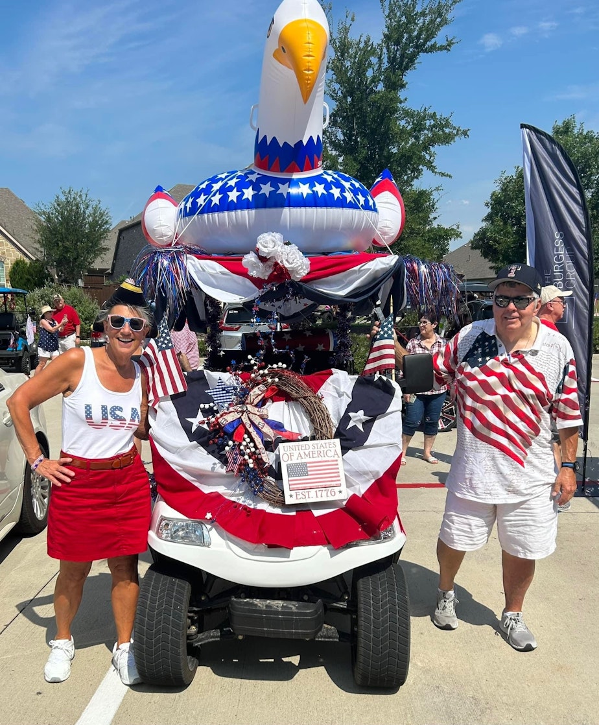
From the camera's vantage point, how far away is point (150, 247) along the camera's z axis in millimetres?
3277

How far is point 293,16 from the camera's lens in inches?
115

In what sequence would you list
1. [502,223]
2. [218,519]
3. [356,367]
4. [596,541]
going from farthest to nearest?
1. [502,223]
2. [356,367]
3. [596,541]
4. [218,519]

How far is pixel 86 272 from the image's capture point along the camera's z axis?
37656 millimetres

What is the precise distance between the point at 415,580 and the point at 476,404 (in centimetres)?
153

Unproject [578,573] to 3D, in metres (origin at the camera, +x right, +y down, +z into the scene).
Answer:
(1.96, 1.48, 4.05)

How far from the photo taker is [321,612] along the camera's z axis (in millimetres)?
2602

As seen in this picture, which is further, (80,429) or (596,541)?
(596,541)

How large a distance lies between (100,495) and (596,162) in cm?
3283

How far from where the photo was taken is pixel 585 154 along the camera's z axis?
29.2 meters

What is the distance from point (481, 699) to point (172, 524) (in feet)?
5.57

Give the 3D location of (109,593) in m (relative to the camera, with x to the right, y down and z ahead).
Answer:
(-1.25, 1.52, 3.79)

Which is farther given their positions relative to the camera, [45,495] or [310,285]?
[45,495]

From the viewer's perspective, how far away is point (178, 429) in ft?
9.34

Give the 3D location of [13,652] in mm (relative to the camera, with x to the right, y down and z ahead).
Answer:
(-1551, 1569, 3123)

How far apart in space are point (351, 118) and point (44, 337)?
68.5 ft

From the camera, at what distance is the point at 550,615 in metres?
3.52

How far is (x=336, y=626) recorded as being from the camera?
334 cm

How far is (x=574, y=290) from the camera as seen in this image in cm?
530

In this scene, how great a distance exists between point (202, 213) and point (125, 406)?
3.96ft

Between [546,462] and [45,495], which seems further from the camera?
[45,495]

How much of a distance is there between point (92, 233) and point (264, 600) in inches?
1430

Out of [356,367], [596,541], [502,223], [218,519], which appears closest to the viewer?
[218,519]
